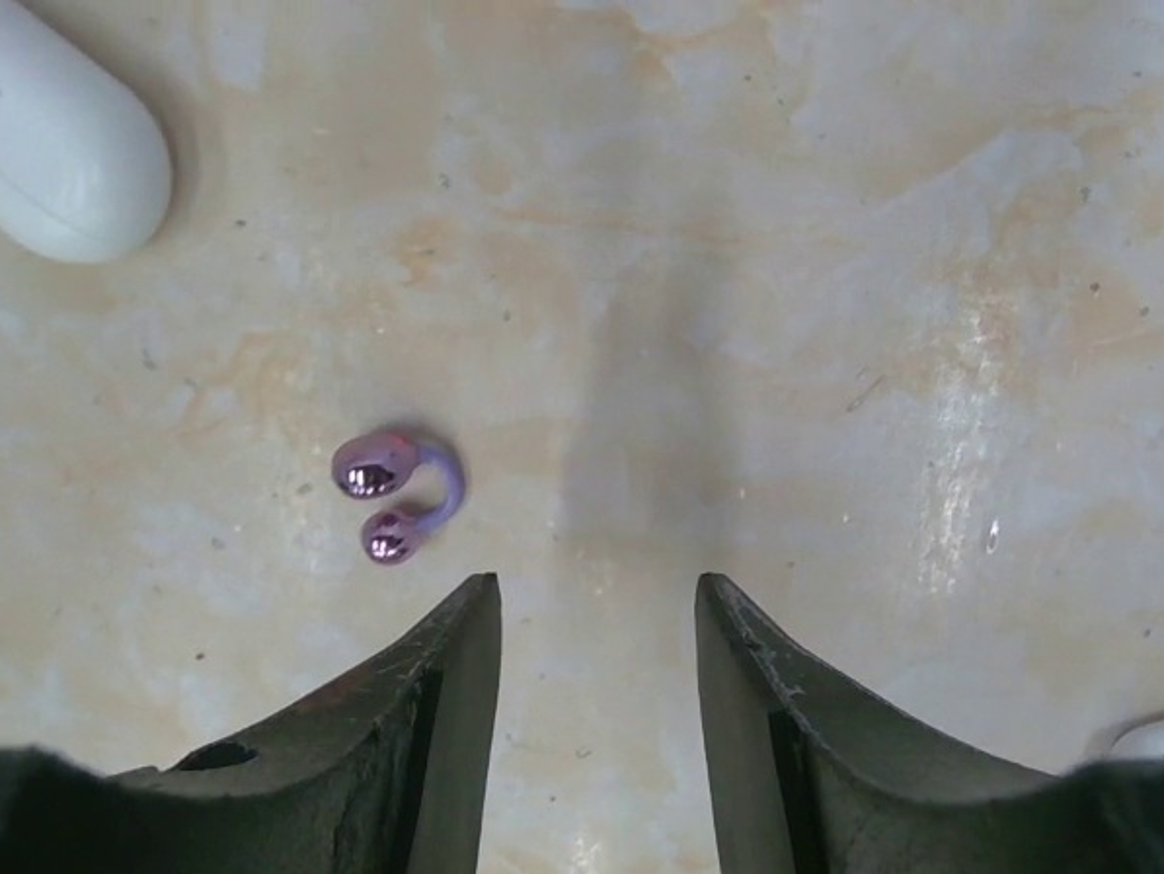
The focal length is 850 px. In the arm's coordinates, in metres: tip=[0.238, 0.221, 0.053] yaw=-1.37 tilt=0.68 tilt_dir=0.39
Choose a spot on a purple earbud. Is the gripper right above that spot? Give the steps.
Purple earbud: at (375, 459)
Where the gripper would land: (629, 527)
Offset right in the picture ~ -0.056 m
Offset up in the picture ~ 0.015 m
Picture right, in the arm's axes = (cos(yaw), sin(yaw)) = (cos(-1.37), sin(-1.37)) = (0.199, -0.980)
Picture up, in the arm's axes = (-sin(yaw), cos(yaw)) = (0.980, 0.199)
Move = offset right * picture right + offset up * picture up = -0.056 * (0.199, -0.980) + 0.015 * (0.980, 0.199) = (0.004, 0.058) m
New position = tip + move = (0.238, 0.221) + (0.004, 0.058) = (0.242, 0.279) m
Distance to move = sqrt(0.004**2 + 0.058**2) = 0.058 m
Lined up (within 0.02 m)? 0.058 >= 0.02, so no
